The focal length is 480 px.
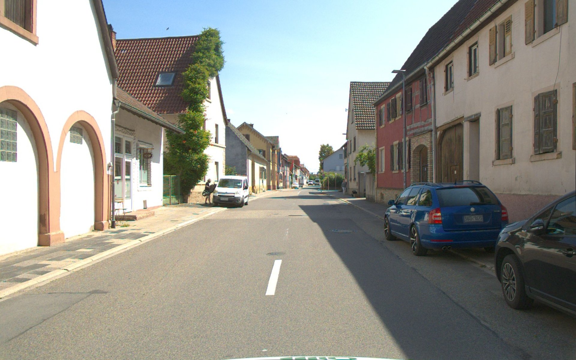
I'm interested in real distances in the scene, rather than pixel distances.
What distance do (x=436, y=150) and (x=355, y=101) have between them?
26686mm

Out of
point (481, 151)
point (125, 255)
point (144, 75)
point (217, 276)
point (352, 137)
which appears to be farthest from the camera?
point (352, 137)

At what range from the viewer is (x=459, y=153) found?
18184 mm

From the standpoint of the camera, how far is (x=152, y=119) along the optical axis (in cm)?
2042

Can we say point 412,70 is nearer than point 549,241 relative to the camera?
No

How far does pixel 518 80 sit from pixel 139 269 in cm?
1076

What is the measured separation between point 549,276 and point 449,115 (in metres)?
14.1

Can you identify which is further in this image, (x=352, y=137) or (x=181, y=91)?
(x=352, y=137)

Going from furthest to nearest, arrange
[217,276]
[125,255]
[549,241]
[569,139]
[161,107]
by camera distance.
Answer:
[161,107], [569,139], [125,255], [217,276], [549,241]

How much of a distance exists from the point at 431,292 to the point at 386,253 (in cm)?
353

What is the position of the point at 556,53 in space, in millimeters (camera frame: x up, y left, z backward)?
(2752, -6173, -11360)

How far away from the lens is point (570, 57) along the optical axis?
35.4 ft

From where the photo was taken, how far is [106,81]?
14743 millimetres

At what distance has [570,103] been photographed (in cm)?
1080

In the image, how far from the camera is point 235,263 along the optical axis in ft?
29.3

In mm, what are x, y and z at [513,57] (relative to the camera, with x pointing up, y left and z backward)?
(3154, -6113, -13410)

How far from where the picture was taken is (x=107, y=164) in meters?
14.8

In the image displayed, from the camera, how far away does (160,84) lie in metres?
31.0

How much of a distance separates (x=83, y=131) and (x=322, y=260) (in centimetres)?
837

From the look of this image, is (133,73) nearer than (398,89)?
No

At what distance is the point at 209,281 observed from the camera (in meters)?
7.37

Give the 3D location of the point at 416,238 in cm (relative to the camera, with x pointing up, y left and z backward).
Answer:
(-124, -262, -1022)

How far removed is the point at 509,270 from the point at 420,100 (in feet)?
56.1
